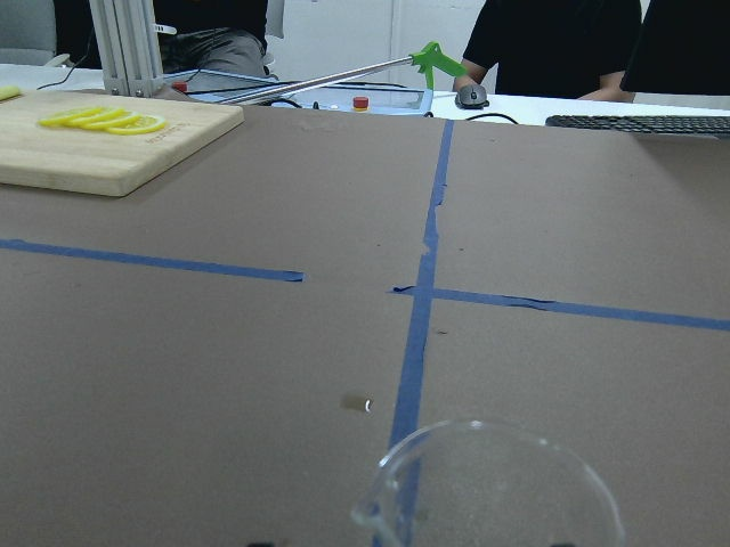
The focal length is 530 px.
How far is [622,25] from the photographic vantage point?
138.6 cm

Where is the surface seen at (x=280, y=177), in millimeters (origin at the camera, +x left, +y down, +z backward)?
(75, -83, -461)

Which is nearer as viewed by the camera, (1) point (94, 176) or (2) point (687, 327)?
(2) point (687, 327)

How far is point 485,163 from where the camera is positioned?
1.670 ft

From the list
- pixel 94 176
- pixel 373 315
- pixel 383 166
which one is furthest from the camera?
pixel 383 166

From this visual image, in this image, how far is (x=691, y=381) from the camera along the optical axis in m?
0.247

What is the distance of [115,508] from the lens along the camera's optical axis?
180 mm

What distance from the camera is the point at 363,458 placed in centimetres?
20.3

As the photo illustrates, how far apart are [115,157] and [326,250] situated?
21.8 cm

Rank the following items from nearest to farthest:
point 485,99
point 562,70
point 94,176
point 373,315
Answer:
point 373,315, point 94,176, point 485,99, point 562,70

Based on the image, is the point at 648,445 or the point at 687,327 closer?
the point at 648,445

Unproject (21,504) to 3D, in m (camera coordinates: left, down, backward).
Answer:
(0.119, 0.080, -0.180)

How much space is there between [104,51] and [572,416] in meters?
0.671

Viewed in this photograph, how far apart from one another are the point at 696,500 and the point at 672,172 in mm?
401

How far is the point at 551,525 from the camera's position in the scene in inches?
7.11

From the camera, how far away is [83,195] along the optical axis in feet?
1.351

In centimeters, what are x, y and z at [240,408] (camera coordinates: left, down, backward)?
(5.3, 5.8, -22.3)

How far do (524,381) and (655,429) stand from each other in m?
0.056

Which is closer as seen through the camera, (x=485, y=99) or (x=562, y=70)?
(x=485, y=99)

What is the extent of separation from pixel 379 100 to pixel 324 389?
0.897 m

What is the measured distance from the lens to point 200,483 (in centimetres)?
19.1

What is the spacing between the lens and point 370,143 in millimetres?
556

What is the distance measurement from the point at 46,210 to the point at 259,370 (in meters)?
0.251
